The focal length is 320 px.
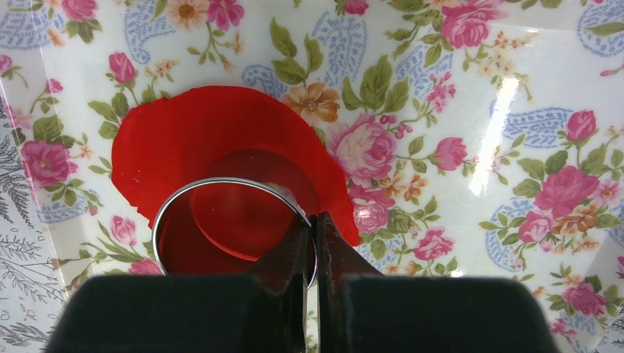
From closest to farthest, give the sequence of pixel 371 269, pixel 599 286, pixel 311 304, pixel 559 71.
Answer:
pixel 371 269 < pixel 311 304 < pixel 559 71 < pixel 599 286

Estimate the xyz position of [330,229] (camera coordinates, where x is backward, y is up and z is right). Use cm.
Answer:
(-11.8, -1.8, 0.5)

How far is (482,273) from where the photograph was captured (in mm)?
168

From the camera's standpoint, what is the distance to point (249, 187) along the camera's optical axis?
155 millimetres

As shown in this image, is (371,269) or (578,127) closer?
(371,269)

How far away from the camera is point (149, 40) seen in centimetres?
13.9

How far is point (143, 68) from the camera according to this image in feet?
0.47

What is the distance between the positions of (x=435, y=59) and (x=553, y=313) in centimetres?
15.6

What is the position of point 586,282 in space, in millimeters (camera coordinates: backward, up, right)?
(-163, -53, 141)

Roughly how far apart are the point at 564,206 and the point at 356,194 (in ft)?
0.32

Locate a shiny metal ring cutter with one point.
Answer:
(228, 180)

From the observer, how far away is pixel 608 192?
0.14 m

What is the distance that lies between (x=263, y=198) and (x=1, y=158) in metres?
0.15

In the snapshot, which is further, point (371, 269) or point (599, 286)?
point (599, 286)

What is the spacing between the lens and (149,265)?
0.19m

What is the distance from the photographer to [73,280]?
7.72 inches

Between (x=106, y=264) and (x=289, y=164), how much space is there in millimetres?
137

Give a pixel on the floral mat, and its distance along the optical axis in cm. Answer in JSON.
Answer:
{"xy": [478, 110], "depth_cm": 13.6}

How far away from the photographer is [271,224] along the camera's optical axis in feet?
0.53
